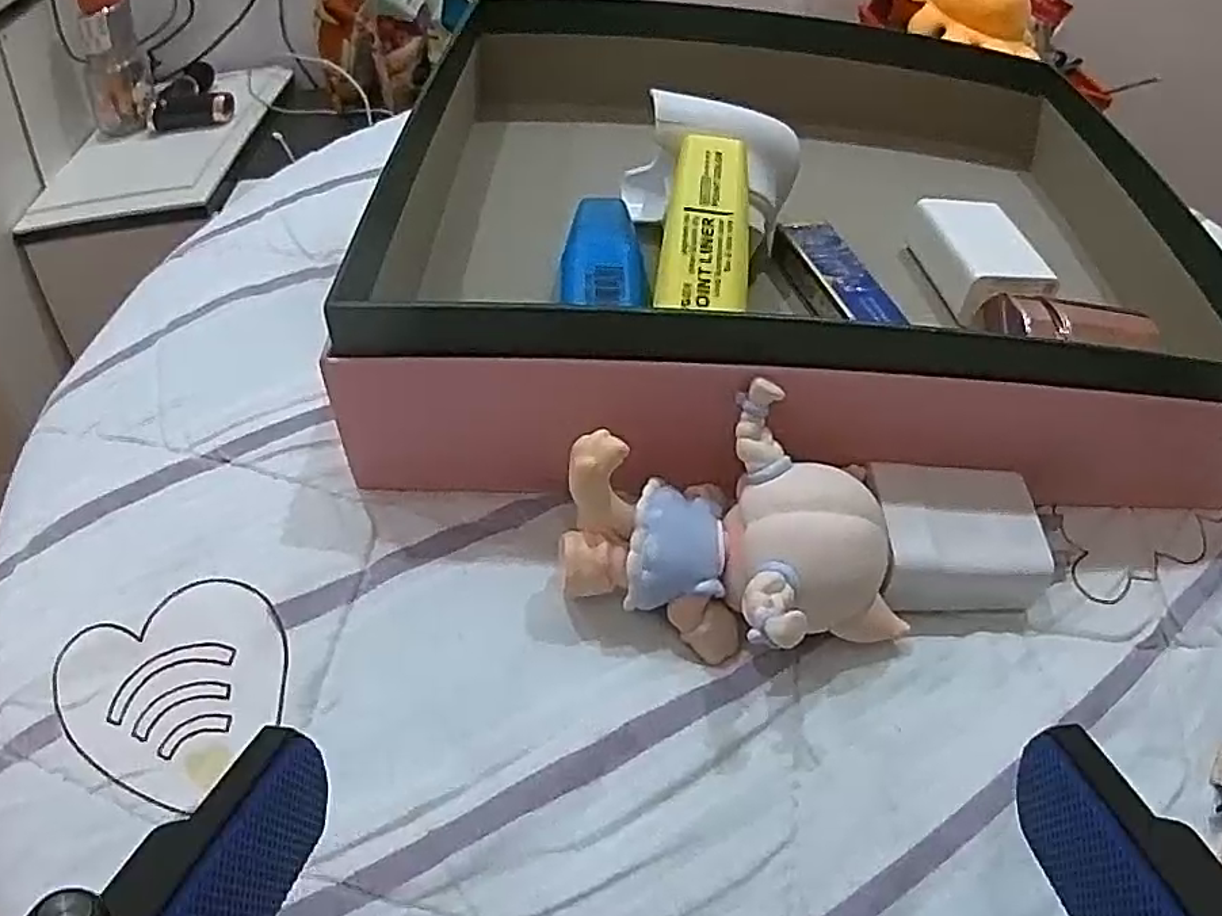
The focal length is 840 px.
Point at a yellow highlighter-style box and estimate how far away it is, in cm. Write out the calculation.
Position in the image: (702, 270)
Edges: (666, 219), (749, 226)
Span in pixels = sqrt((749 - 666)^2 + (226 - 219)^2) = 83 px
Actual span: about 2.5 cm
Depth = focal length * actual span / span in pixels = 840 * 2.5 / 83 = 25.3 cm
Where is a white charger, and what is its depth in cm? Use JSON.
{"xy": [966, 245], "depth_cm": 27.3}
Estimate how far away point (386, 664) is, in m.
0.182
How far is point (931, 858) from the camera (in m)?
0.163
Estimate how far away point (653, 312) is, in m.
0.182
